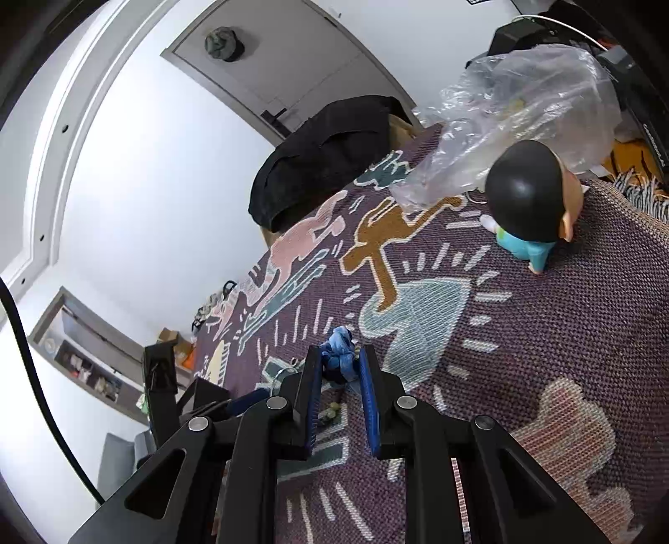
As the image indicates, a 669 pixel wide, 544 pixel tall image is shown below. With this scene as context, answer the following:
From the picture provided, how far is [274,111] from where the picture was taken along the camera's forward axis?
1282 mm

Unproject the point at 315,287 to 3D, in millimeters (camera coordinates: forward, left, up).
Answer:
(358, 31, 1)

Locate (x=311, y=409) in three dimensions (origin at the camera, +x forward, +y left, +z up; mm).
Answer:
(78, 9, -40)

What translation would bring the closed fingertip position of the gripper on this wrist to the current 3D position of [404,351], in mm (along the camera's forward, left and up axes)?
(69, -51, -14)

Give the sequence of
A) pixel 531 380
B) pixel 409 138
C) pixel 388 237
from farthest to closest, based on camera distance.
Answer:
pixel 409 138 → pixel 388 237 → pixel 531 380

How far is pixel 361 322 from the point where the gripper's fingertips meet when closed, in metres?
0.125

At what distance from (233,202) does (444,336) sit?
5.819 ft

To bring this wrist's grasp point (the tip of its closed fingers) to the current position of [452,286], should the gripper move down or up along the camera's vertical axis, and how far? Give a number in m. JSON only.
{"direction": "up", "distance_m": 0.038}

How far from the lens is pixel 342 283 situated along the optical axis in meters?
0.319

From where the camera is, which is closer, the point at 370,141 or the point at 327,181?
the point at 370,141

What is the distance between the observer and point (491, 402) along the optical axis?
124mm

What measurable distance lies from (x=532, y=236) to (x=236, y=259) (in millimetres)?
2009

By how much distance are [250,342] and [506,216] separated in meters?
0.403

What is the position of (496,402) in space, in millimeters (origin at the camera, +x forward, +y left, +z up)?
(122, -94, -68)

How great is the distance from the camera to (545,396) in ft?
0.330

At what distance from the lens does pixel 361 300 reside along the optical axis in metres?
0.272

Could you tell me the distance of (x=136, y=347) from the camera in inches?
83.59

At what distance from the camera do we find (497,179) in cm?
12.0

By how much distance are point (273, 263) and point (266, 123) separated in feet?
4.273

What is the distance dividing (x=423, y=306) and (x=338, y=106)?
1.949ft

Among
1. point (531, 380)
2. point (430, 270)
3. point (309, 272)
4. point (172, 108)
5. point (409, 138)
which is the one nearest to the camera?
point (531, 380)

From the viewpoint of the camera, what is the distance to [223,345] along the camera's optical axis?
498 millimetres

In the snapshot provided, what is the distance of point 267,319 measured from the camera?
413mm

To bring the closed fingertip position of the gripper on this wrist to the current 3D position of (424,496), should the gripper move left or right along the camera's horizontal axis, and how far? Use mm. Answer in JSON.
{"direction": "right", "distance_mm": 17}

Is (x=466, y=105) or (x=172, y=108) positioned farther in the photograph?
(x=172, y=108)

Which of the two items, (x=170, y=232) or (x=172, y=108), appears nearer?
(x=172, y=108)

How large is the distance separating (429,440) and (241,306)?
1.817 ft
